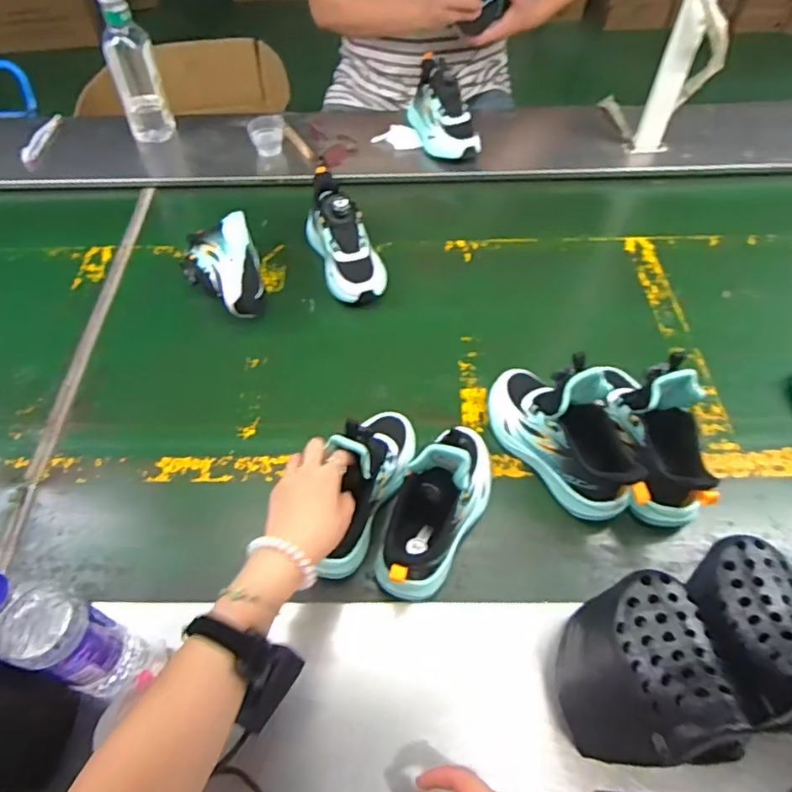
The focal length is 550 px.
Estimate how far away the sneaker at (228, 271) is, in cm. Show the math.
Edge pixels: (237, 210), (236, 317)
Physical size parallel to the image plane: about 16.3 cm
Size in pixels = sqrt((237 - 236)^2 + (317 - 210)^2) = 107 px
Depth = focal length * physical size / size in pixels = 550 * 16.3 / 107 = 83.8 cm
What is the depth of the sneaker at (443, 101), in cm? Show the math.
Edge pixels: (425, 55), (470, 157)
Physical size parallel to the image plane: about 20.4 cm
Size in pixels = sqrt((470 - 425)^2 + (157 - 55)^2) = 111 px
Depth = focal length * physical size / size in pixels = 550 * 20.4 / 111 = 101.1 cm
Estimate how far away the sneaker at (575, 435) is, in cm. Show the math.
Edge pixels: (493, 383), (645, 499)
Physical size parallel to the image plane: about 21.6 cm
Size in pixels = sqrt((645 - 493)^2 + (499 - 383)^2) = 191 px
Depth = focal length * physical size / size in pixels = 550 * 21.6 / 191 = 62.2 cm
